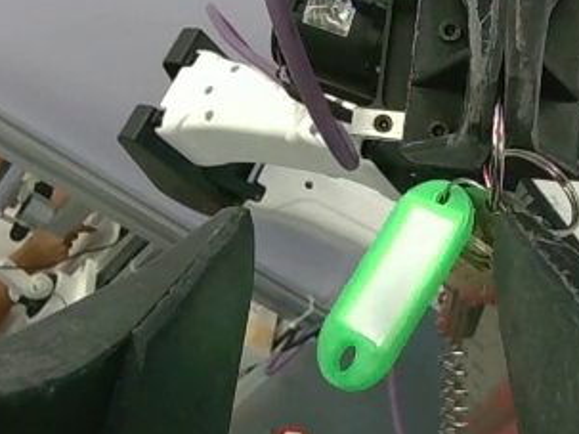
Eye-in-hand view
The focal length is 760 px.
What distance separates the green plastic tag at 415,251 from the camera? around 15.0 centimeters
